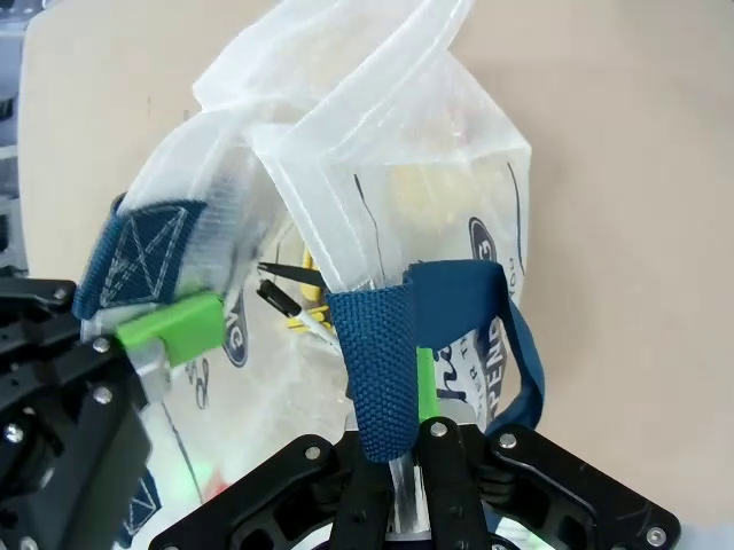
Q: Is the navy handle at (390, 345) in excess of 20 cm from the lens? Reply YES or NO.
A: NO
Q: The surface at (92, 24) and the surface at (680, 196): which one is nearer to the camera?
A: the surface at (680, 196)
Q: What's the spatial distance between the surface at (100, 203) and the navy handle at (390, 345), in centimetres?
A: 52.1 cm
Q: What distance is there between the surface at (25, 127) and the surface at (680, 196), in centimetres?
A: 86.5 cm
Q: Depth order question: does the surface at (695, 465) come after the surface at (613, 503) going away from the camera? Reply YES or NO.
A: YES
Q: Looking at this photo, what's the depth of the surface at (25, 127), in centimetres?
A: 49.0 cm
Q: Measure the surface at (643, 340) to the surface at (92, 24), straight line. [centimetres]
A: 74.6 cm
